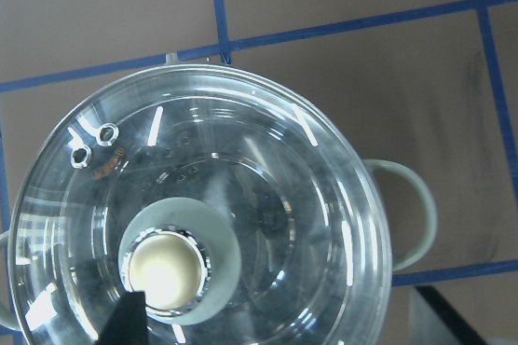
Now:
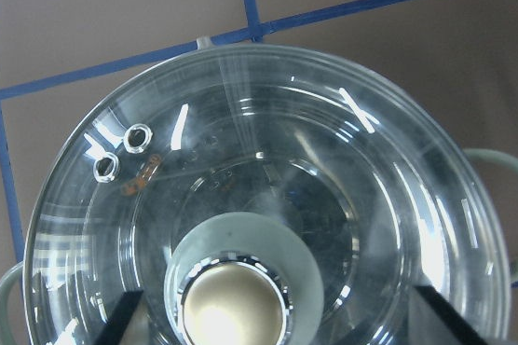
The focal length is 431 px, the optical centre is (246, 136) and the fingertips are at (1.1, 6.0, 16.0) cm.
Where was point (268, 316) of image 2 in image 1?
[191, 274]
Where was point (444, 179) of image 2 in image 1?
[352, 182]
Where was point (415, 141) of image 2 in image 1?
[329, 150]
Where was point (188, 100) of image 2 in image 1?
[152, 106]
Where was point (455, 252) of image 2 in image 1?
[358, 243]
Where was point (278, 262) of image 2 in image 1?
[206, 237]
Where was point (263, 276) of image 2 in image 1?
[191, 245]
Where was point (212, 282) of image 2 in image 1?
[152, 246]
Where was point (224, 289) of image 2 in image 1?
[160, 252]
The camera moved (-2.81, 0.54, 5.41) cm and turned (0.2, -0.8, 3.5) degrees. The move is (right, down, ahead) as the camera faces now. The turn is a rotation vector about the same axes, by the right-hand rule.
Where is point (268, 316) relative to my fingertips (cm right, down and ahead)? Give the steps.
Same point in image 1: (191, 274)
Lens distortion: small
With the camera's turn undone = (191, 274) rotated by (-0.2, 0.8, -3.5) degrees = (206, 278)
Parallax in x = 206 - 268 = -62 px
Pixels from centre = 206 - 246 = -40 px
Depth = (focal length * move right - pixels from centre * move ahead) / parallax = (431 * (-2.81) - (-40) * 5.41) / (-62) = (-1211.11 - (-216.4)) / (-62) = -994.71 / (-62) = 16.0 cm
Right of the camera = (x - centre x) * depth / focal length = (268 - 246) * 16.0 / 431 = 0.8 cm
Down from the camera = (y - centre y) * depth / focal length = (316 - 136) * 16.0 / 431 = 6.7 cm
From the fingertips = (right, down, depth) - fingertips = (0.8, 6.7, 16.0) - (1.1, 6.0, 16.0) = (-0.3, 0.7, 0.0) cm
If I closed now, would that point be between the fingertips? yes
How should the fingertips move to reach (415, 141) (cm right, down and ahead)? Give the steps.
Same point in image 1: (329, 150)
Lens distortion: small
With the camera's turn undone = (329, 150) rotated by (-0.2, 0.8, -3.5) degrees = (336, 146)
Parallax in x = 336 - 415 = -79 px
Pixels from centre = 336 - 246 = 90 px
Depth = (focal length * move right - pixels from centre * move ahead) / parallax = (431 * (-2.81) - 90 * 5.41) / (-79) = (-1211.11 - 486.9) / (-79) = -1698.01 / (-79) = 21.5 cm
Right of the camera = (x - centre x) * depth / focal length = (415 - 246) * 21.5 / 431 = 8.4 cm
Down from the camera = (y - centre y) * depth / focal length = (141 - 136) * 21.5 / 431 = 0.2 cm
From the fingertips = (right, down, depth) - fingertips = (8.4, 0.2, 21.5) - (1.1, 6.0, 16.0) = (7.3, -5.8, 5.5) cm
If I closed now, would that point be between the fingertips? no
